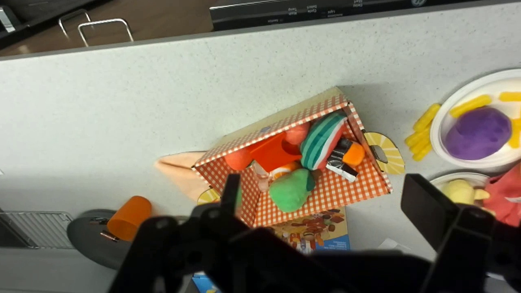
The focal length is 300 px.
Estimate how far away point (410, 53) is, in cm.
42.0
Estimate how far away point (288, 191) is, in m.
0.489
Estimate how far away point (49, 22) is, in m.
0.824
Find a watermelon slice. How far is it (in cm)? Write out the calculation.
Position in the image: (322, 140)
Opposite edges: (310, 130), (335, 146)
Apparent span = sqrt((335 - 310)^2 + (146 - 130)^2) = 30 px
True span ≈ 4.6 cm
Distance = focal length * true span / apparent span = 300 * 4.6 / 30 = 46.0 cm
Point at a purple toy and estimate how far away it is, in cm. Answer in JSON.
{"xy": [478, 134], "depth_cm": 41.7}
